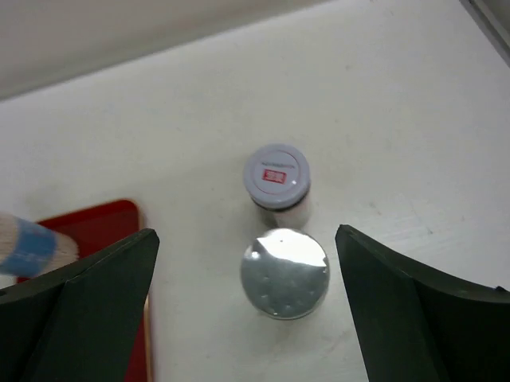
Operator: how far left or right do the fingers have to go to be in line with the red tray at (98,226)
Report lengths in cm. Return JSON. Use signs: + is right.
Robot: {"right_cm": -19.9}
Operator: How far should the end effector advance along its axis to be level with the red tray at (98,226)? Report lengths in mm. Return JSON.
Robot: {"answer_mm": 149}
